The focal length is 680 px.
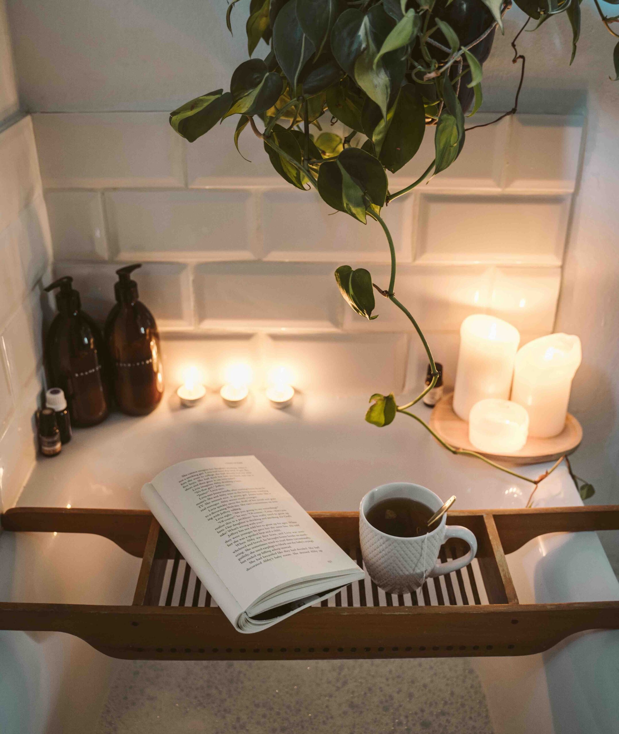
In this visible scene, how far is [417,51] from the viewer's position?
603mm

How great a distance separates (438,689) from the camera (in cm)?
86

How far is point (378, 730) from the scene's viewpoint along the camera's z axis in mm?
808

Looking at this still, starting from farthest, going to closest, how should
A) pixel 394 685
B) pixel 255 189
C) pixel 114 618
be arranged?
pixel 255 189, pixel 394 685, pixel 114 618

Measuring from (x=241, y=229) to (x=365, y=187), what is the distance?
495mm

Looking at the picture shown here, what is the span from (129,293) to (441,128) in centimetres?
61

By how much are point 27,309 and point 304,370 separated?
45 centimetres

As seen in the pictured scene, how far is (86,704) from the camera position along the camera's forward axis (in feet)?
2.64

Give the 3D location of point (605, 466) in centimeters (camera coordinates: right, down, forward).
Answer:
(48, 16, 109)

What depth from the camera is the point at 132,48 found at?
0.94m

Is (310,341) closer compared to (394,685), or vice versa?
(394,685)

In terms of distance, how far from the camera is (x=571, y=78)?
0.95 metres

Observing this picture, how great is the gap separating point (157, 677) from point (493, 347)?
65 centimetres

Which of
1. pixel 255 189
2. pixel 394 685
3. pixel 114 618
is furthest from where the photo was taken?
pixel 255 189

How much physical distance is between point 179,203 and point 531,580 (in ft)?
2.38

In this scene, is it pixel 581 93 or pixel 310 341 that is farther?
pixel 310 341

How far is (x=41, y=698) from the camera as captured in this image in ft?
2.38

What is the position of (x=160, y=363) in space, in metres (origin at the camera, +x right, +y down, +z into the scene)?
(-0.25, -0.01, 1.13)

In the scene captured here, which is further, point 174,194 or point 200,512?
point 174,194

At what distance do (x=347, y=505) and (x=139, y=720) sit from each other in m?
0.39

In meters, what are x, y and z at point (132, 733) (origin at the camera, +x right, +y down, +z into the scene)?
(-0.21, 0.44, 0.81)

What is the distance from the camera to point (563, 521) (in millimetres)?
857

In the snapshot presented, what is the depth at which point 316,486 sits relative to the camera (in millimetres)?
1049
